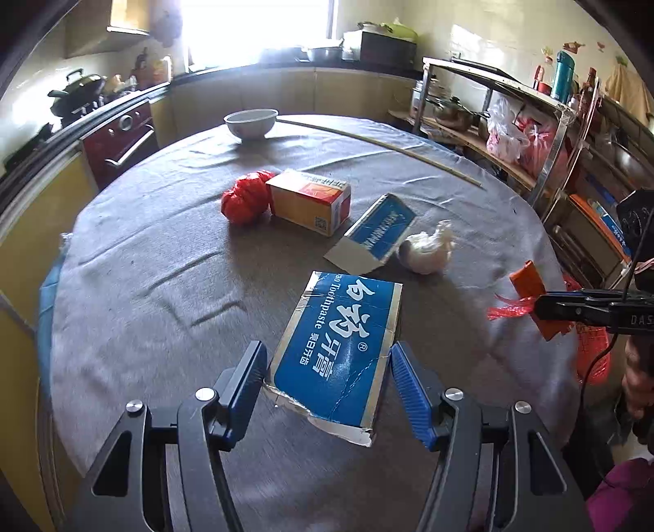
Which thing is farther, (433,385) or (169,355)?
(169,355)

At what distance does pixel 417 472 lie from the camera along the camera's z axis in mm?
128

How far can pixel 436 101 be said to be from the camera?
0.78 meters

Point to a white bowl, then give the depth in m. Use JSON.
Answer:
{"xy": [250, 123], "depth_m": 0.412}

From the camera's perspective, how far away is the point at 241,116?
0.46 meters

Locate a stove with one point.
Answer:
[119,135]

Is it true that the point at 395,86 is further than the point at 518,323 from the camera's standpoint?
Yes

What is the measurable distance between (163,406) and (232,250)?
167 millimetres

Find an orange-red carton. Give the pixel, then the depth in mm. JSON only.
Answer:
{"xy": [311, 201], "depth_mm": 241}

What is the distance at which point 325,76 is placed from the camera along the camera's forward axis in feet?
3.69

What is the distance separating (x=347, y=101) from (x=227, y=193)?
146.0 centimetres

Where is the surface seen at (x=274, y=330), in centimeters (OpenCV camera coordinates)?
(-4.1, 3.9, 19.5)

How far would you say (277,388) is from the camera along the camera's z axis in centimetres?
10.7

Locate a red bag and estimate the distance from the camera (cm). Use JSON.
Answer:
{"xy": [245, 201], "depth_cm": 25.3}

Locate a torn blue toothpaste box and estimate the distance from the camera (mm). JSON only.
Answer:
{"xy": [339, 340], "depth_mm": 122}

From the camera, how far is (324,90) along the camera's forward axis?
1.19 metres

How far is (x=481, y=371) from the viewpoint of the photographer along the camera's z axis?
17.7cm

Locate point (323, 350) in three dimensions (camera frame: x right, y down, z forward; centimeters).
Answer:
(-0.1, 3.4, 11.8)

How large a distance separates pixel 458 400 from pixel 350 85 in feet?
5.49

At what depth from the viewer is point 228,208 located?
249 mm

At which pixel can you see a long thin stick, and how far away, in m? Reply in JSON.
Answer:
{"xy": [388, 146], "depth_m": 0.472}

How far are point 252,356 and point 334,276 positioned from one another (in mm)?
69

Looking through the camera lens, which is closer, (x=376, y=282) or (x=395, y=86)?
(x=376, y=282)
